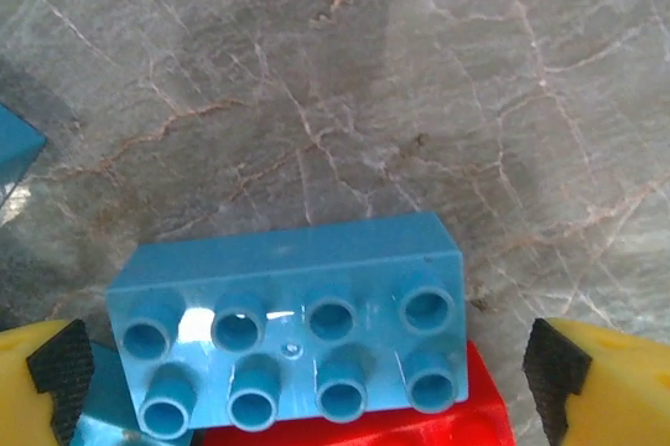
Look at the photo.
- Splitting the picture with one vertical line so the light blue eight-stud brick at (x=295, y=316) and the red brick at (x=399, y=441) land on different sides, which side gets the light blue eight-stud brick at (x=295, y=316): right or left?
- Left
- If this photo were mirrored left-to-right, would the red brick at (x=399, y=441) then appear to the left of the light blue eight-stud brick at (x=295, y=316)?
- Yes
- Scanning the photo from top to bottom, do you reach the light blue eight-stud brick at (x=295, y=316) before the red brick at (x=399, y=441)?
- Yes
